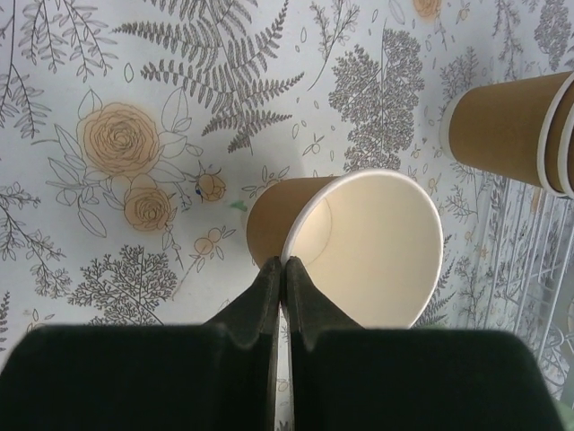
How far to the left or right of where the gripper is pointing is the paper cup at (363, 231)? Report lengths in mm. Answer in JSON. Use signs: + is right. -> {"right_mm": 47}
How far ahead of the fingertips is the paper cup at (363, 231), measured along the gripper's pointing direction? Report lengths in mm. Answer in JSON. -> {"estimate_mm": 48}
